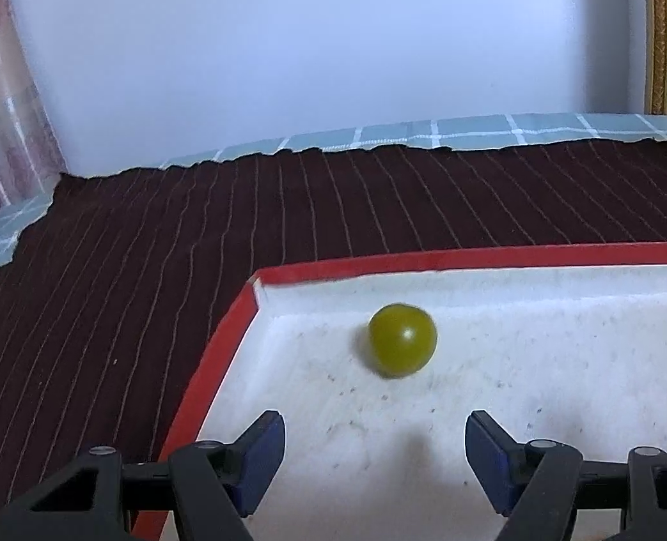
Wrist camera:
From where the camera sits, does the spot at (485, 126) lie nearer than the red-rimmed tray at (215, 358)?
no

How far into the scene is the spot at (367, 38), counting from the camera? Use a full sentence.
The range from the camera to the spot at (367, 38) is 0.717 meters.

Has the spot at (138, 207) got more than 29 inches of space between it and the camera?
no

